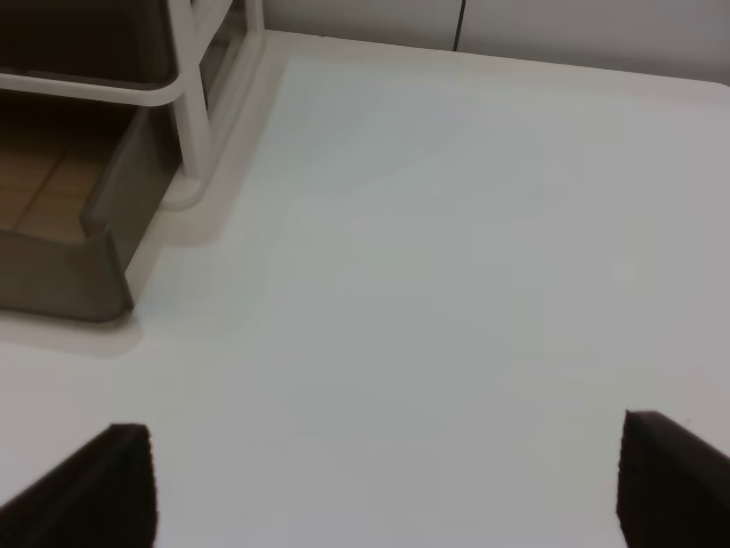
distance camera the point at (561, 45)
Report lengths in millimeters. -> 630 millimeters
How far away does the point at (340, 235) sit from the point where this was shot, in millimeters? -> 477 millimeters
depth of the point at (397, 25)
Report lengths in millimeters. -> 634 millimeters
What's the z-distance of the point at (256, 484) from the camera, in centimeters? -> 36.3 centimeters
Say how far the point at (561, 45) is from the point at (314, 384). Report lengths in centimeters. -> 41.3 centimeters
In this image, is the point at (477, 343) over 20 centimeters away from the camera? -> yes
